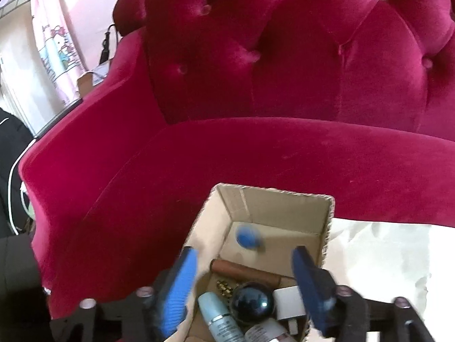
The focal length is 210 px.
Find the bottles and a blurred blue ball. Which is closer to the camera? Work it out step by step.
Bottles: pixel (227, 334), depth: about 15.4 cm
Blurred blue ball: pixel (247, 237), depth: about 23.0 cm
Depths: 15.4 < 23.0
Answer: bottles
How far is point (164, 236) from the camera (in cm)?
26.5
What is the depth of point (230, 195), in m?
0.22
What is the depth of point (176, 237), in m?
0.26
